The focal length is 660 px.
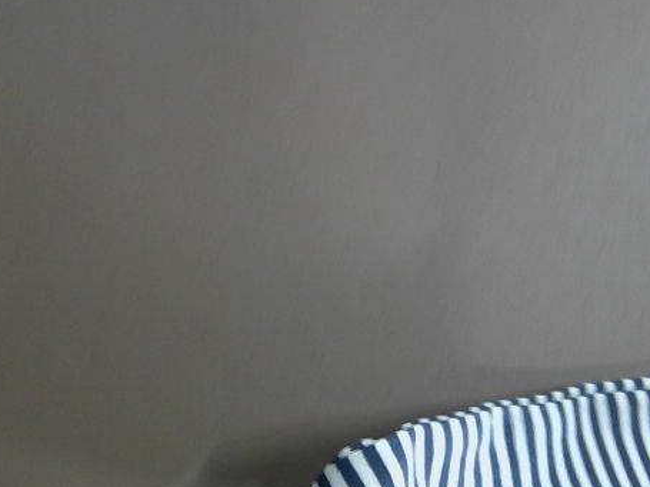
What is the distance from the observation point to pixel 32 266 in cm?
17.8

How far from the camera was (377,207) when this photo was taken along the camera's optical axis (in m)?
0.197

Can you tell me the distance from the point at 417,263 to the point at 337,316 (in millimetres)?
29

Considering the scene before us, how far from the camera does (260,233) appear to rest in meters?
0.191

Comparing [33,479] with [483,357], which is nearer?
[33,479]

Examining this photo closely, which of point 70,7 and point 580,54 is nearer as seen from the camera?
point 70,7

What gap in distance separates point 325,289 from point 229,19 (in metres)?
0.085

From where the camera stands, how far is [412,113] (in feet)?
0.666

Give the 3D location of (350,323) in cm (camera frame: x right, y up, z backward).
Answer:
(0.7, -2.3, -19.2)

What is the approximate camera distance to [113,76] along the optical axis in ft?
0.617

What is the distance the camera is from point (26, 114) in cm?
18.3

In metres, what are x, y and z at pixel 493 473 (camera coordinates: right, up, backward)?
(0.049, -0.066, -0.193)

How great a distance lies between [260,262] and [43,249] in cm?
6.0

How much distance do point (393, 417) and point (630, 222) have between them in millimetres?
97

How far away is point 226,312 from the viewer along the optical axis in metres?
0.186

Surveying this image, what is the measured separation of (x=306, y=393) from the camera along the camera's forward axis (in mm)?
187

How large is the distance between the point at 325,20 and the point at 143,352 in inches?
4.38

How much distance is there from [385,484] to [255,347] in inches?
1.98

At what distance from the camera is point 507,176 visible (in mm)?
206

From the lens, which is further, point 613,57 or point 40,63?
point 613,57

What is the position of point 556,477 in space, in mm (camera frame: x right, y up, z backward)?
(68, -69, -198)
